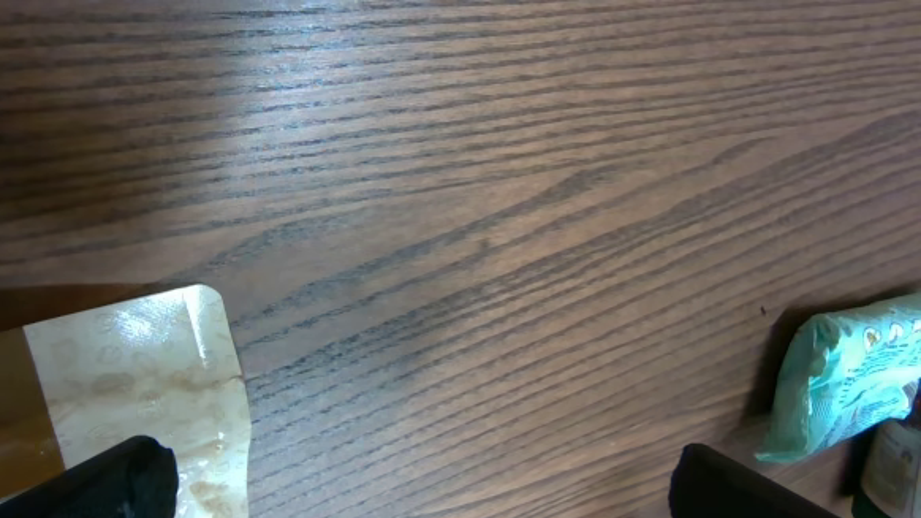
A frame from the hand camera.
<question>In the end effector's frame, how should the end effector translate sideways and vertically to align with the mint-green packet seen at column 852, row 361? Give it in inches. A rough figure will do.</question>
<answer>The gripper should go 8 in right and 2 in down.</answer>
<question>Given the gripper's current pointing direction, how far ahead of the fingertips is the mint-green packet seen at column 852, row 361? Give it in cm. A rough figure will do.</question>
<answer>About 12 cm.</answer>
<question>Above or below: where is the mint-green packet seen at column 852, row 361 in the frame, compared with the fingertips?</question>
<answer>In the frame, the mint-green packet seen at column 852, row 361 is above the fingertips.</answer>
